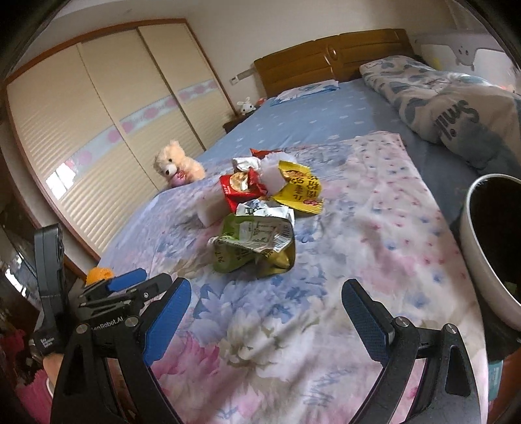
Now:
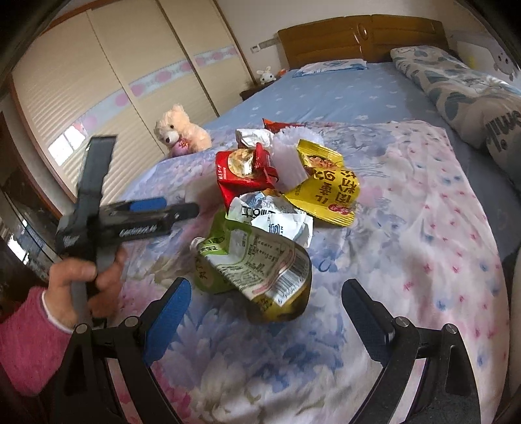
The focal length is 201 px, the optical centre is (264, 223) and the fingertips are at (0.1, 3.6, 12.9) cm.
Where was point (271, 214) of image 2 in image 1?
[265, 209]
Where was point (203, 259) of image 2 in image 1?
[222, 245]
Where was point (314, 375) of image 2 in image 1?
[309, 304]
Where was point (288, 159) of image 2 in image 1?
[272, 175]
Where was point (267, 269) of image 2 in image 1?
[267, 239]
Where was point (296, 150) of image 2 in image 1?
[277, 168]
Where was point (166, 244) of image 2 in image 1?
[183, 250]
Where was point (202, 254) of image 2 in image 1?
[221, 241]
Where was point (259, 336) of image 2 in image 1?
[266, 288]
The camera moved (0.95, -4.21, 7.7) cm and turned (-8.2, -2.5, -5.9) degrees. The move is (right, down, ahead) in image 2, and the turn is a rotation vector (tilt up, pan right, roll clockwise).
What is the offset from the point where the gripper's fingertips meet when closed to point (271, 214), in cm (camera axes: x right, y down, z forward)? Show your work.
Match in image 1: (265, 209)
Lens distortion: small
With the camera's turn undone = (265, 209) rotated by (8.2, 2.5, 5.9) degrees = (277, 180)
Disparity in y = 180 - 214 = -34 px
Pixels from centre = 180 - 223 = -43 px
Depth = (focal length × move down - pixels from centre × move ahead) / disparity = (201 × (-4.21) - (-43) × 7.7) / (-34) = (-846.21 - (-331.1)) / (-34) = -515.11 / (-34) = 15.2 cm
Right of the camera = (x - centre x) × depth / focal length = (271 - 264) × 15.2 / 201 = 0.5 cm
Down from the camera = (y - centre y) × depth / focal length = (214 - 223) × 15.2 / 201 = -0.7 cm
Offset = (right, down, depth) - fingertips = (0.5, -0.7, 15.2) - (0.1, 3.6, 12.9) = (0.4, -4.3, 2.3) cm
Between the fingers? no
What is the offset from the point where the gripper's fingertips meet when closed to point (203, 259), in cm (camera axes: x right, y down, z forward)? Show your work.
Match in image 1: (222, 245)
Lens distortion: small
With the camera's turn undone = (222, 245) rotated by (8.2, 2.5, 5.9) degrees = (231, 212)
Disparity in y = 212 - 259 = -47 px
Pixels from centre = 212 - 223 = -11 px
Depth = (focal length × move down - pixels from centre × move ahead) / disparity = (201 × (-4.21) - (-11) × 7.7) / (-47) = (-846.21 - (-84.7)) / (-47) = -761.51 / (-47) = 16.2 cm
Right of the camera ≈ -5.1 cm
Down from the camera ≈ 3.0 cm
Offset = (right, down, depth) - fingertips = (-5.1, 3.0, 16.2) - (0.1, 3.6, 12.9) = (-5.2, -0.6, 3.3) cm
Between the fingers? no
